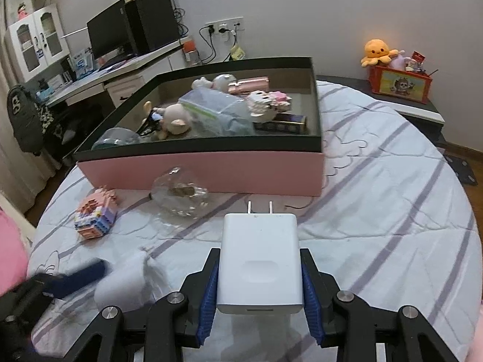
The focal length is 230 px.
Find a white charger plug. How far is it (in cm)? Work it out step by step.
Position in the image: (261, 263)
Edges: (219, 257), (300, 257)
Apparent size = 300 − 219 = 81 px
Physical size ≈ 3.8 cm
Distance = focal length × physical size / apparent size = 230 × 3.8 / 81 = 10.8 cm
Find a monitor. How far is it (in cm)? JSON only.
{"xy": [112, 32], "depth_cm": 99.2}
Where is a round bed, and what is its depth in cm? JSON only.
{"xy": [391, 204], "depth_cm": 16.9}
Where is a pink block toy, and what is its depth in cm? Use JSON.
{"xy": [96, 213], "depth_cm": 17.8}
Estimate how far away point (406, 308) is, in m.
0.06
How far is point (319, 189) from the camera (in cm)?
18.1
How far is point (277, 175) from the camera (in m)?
0.18
